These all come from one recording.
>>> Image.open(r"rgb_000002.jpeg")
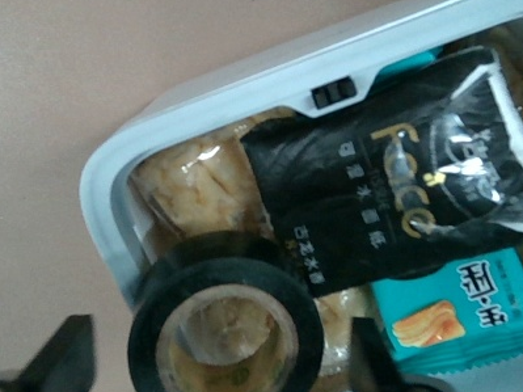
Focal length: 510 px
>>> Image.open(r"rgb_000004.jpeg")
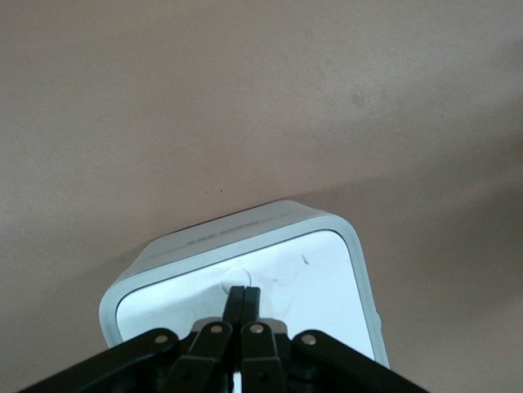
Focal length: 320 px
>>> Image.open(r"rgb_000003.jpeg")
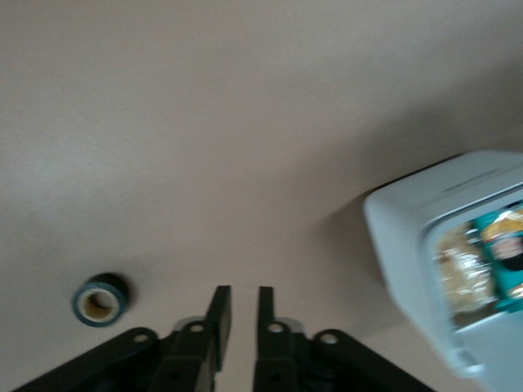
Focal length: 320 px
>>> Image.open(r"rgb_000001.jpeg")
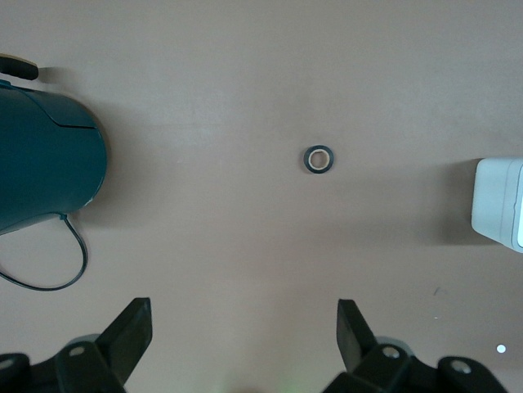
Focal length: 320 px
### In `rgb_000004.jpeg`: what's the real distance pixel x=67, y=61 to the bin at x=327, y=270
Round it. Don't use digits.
Twenty-five centimetres.

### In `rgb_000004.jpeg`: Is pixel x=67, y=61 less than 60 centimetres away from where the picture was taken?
Yes.

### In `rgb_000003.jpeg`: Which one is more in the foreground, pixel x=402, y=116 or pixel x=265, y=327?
Pixel x=265, y=327.

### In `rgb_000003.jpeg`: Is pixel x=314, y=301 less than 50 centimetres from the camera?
Yes.

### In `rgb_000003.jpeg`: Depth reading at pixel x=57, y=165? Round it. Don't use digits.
Thirty centimetres.

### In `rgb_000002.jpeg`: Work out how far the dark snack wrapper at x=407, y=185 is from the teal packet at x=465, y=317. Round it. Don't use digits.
Six centimetres.

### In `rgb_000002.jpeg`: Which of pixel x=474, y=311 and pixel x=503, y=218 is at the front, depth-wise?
Pixel x=503, y=218.

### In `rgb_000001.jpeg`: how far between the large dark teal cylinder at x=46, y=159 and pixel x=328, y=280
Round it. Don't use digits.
Fifty-two centimetres.

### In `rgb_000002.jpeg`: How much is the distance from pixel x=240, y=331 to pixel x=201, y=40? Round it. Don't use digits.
Fourteen centimetres.

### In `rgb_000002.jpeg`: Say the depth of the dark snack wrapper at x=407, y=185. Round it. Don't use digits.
Fourteen centimetres.

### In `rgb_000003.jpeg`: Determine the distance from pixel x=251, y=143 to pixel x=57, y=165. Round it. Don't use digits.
Nineteen centimetres.

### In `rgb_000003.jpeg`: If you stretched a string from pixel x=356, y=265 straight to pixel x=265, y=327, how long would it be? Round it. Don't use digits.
Twenty-six centimetres.

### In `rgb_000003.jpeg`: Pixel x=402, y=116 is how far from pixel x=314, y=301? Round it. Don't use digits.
Twenty-two centimetres.

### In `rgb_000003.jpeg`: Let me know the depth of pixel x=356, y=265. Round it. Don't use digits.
Thirty-five centimetres.

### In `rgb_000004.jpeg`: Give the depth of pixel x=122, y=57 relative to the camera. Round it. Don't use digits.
Twenty-five centimetres.

